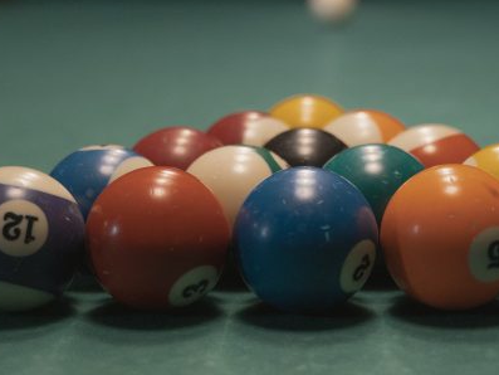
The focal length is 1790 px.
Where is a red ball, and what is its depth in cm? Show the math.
Position in the image: (157, 238)
Opposite edges: (142, 167), (171, 306)
Size in pixels = √((171 - 142)² + (306 - 167)²) = 142 px
Physical size ≈ 5.6 cm
Depth = focal length × physical size / size in pixels = 1790 × 5.6 / 142 = 70.6 cm
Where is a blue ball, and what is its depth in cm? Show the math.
Position in the image: (306, 239)
Opposite edges: (293, 311), (317, 167)
Size in pixels = √((317 - 293)² + (311 - 167)²) = 146 px
Physical size ≈ 5.7 cm
Depth = focal length × physical size / size in pixels = 1790 × 5.7 / 146 = 69.9 cm
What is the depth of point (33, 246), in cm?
70.7
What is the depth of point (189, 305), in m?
0.728
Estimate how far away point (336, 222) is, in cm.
70.3
